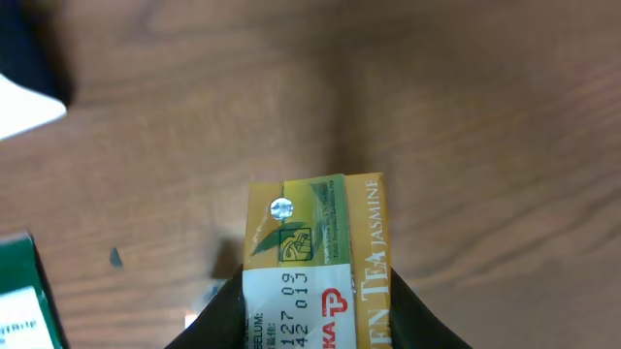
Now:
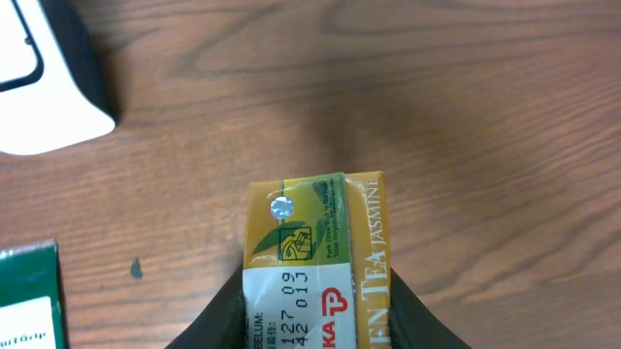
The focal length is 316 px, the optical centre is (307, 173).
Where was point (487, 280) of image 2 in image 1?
[487, 262]
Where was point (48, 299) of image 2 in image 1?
[32, 289]
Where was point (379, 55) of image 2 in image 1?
out of view
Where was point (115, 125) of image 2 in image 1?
[67, 108]
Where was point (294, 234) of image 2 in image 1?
moved
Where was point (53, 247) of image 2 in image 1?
[29, 240]
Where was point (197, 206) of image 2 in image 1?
[170, 191]
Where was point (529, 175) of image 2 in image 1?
[547, 145]
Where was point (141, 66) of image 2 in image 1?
[86, 31]
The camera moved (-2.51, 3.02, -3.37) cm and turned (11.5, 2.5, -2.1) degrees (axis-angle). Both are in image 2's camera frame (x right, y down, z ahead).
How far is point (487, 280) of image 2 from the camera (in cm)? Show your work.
In image 1: (487, 262)
Lens distortion: small
With the camera's turn undone = (487, 262) rotated by (-11.5, -2.5, 2.1) degrees = (478, 339)
Parallax in y = 339 - 280 = 59 px
Pixels from centre = 339 - 173 = 166 px
Depth = (focal length * move down - pixels from centre * move ahead) / parallax = (316 * 3.02 - 166 * (-3.37)) / 59 = (954.32 - (-559.42)) / 59 = 1513.74 / 59 = 25.7 cm
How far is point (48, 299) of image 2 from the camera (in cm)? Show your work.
In image 1: (32, 289)
Lens distortion: small
With the camera's turn undone = (32, 289) rotated by (-11.5, -2.5, 2.1) degrees = (-30, 363)
Parallax in x = -30 - 48 = -78 px
Pixels from centre = -30 - 307 = -337 px
Depth = (focal length * move right - pixels from centre * move ahead) / parallax = (316 * (-2.51) - (-337) * (-3.37)) / (-78) = (-793.16 - 1135.69) / (-78) = -1928.85 / (-78) = 24.7 cm
